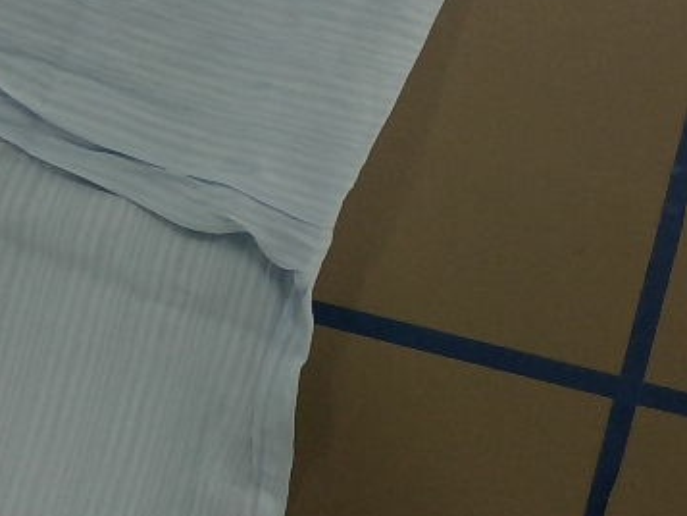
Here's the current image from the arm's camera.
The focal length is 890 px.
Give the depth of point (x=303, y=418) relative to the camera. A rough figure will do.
38 cm
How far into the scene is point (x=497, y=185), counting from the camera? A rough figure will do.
38 cm
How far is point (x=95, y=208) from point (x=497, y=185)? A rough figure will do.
17 cm
